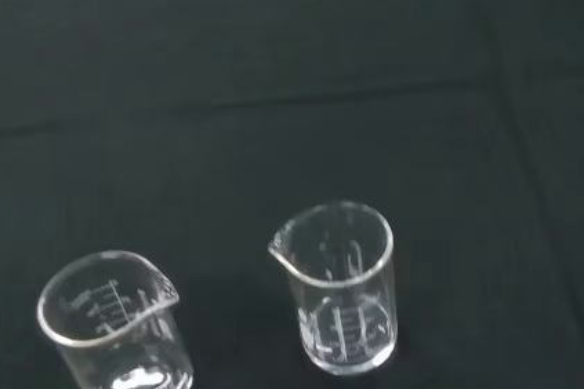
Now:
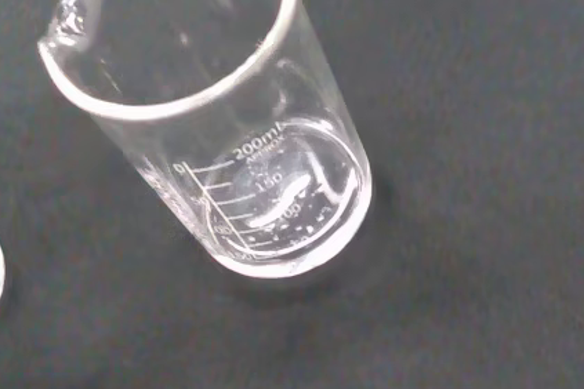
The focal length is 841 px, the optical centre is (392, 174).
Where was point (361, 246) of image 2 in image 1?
[392, 359]
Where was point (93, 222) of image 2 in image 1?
[239, 345]
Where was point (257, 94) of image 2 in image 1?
[375, 278]
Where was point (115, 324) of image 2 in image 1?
out of view
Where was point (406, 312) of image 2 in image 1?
out of view
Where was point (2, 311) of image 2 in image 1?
out of view
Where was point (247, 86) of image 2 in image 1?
[373, 274]
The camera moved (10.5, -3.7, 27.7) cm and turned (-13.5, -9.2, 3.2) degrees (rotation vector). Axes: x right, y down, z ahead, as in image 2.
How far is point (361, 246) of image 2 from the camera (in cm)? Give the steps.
Match in image 1: (392, 359)
Lens distortion: small
With the camera's turn undone = (392, 359) rotated by (13.5, 9.2, -3.2) degrees = (532, 155)
Parallax in x = 532 - 361 = 171 px
Pixels from centre = 532 - 392 = 140 px
Depth = (focal length × move right - pixels from centre × move ahead) / parallax = (841 × 10.5 - 140 × 27.7) / 171 = (8830.5 - 3878) / 171 = 4952.5 / 171 = 29.0 cm
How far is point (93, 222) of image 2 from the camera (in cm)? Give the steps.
Match in image 1: (239, 345)
Lens distortion: small
With the camera's turn undone = (239, 345) rotated by (13.5, 9.2, -3.2) degrees = (382, 147)
Parallax in x = 382 - 93 = 289 px
Pixels from centre = 382 - 392 = -10 px
Depth = (focal length × move right - pixels from centre × move ahead) / parallax = (841 × 10.5 - (-10) × 27.7) / 289 = (8830.5 - (-277)) / 289 = 9107.5 / 289 = 31.5 cm
